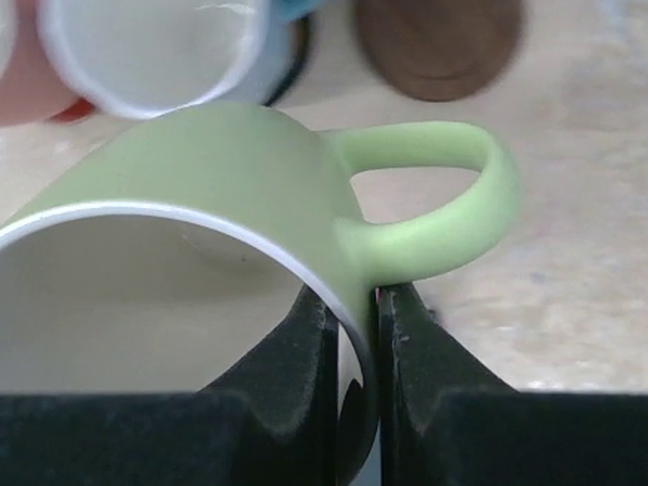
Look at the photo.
Comparing point (x=586, y=37) with point (x=42, y=240), the object at greater depth is point (x=586, y=37).
Comparing point (x=5, y=293) with point (x=611, y=473), the object at greater depth is point (x=5, y=293).
Comparing point (x=330, y=382) with point (x=419, y=2), the object at greater depth is point (x=419, y=2).
The direct distance between point (x=330, y=382) and point (x=42, y=240) works out to 7.8 centimetres.
The range from the camera to point (x=589, y=210) is 34.2 centimetres.
